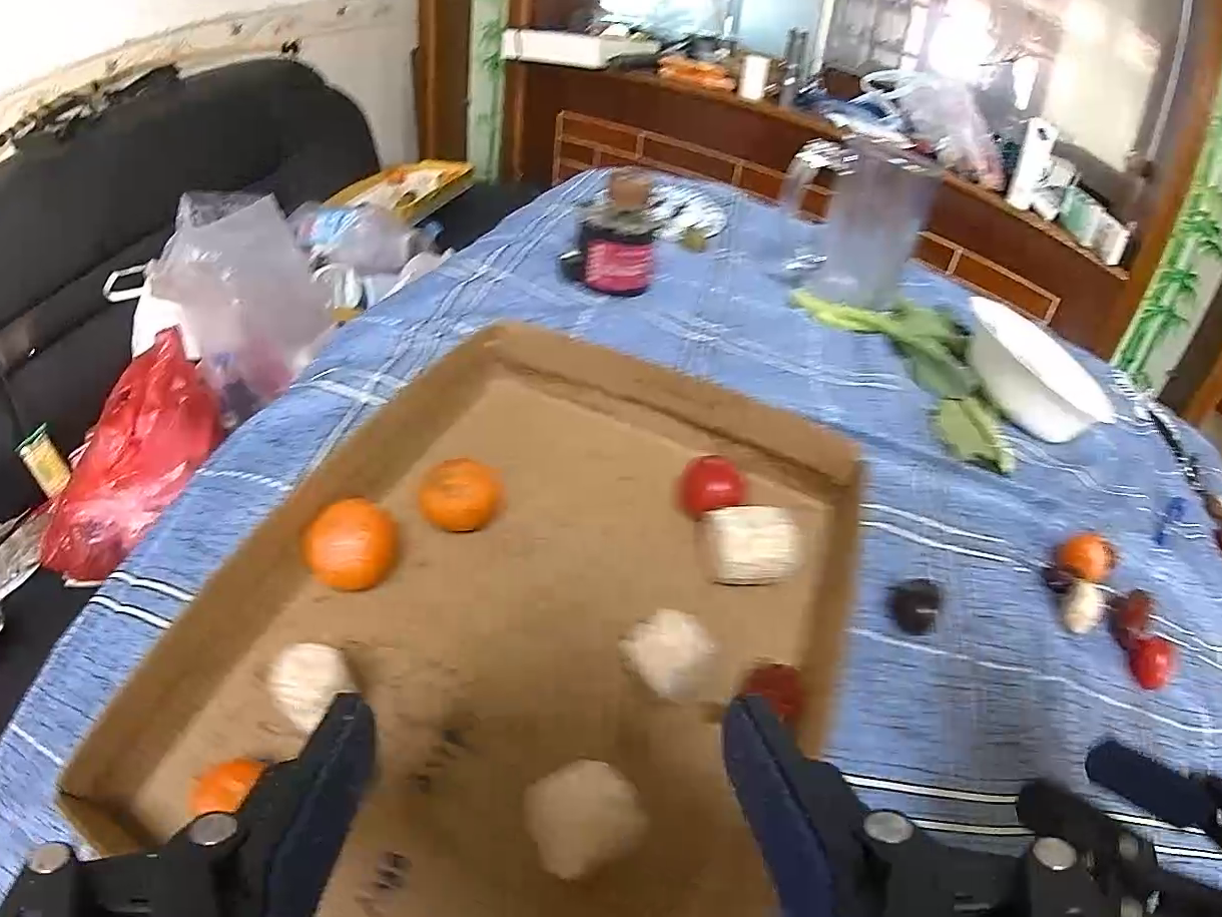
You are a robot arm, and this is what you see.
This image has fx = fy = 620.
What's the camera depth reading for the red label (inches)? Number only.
15.7
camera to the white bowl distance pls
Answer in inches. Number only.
12.7
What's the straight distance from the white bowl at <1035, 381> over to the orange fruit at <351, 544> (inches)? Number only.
17.4
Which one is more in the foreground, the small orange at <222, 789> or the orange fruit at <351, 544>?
small orange
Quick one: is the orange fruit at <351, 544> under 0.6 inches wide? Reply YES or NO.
NO
